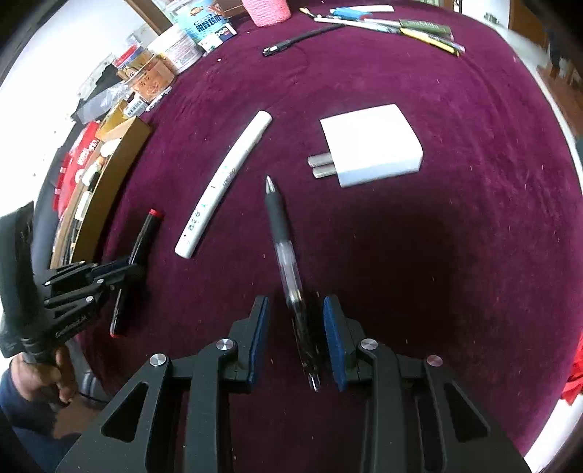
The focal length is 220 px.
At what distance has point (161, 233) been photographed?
0.629ft

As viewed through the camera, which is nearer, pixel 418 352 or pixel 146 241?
pixel 418 352

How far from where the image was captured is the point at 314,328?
0.127m

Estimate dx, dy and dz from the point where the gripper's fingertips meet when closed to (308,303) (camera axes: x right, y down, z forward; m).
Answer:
(0.008, -0.002, 0.003)

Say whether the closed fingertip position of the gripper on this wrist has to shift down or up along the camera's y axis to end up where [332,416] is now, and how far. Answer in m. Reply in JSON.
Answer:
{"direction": "down", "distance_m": 0.068}

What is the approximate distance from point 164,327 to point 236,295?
8.3cm

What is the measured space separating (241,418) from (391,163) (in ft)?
0.656

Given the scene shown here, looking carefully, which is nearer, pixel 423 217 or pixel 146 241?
pixel 423 217

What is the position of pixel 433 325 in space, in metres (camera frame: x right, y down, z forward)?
(0.081, 0.046, 0.105)

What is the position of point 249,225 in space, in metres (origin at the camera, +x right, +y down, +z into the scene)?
(-0.031, -0.015, 0.160)

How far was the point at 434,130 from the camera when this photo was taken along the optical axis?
133 millimetres

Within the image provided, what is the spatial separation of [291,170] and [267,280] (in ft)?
0.271

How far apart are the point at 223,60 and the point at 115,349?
457 millimetres

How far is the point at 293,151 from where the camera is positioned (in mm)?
167

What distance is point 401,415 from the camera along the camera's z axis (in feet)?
0.141

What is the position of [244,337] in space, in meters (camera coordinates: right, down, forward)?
(-0.020, 0.037, 0.084)

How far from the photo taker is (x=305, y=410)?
0.113m

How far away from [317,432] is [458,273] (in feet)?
0.435

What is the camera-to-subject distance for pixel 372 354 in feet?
0.231

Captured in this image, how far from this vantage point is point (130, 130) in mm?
223

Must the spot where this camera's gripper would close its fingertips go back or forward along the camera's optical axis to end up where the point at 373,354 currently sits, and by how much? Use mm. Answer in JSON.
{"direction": "back", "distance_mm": 58}

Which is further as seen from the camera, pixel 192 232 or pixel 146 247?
pixel 146 247

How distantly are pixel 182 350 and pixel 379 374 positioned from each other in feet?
0.508

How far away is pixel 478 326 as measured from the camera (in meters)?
0.093

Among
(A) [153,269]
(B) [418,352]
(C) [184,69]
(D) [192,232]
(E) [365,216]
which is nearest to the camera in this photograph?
(B) [418,352]

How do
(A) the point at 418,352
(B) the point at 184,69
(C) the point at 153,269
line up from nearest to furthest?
(A) the point at 418,352 → (C) the point at 153,269 → (B) the point at 184,69

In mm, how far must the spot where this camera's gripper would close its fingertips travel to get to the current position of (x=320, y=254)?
36
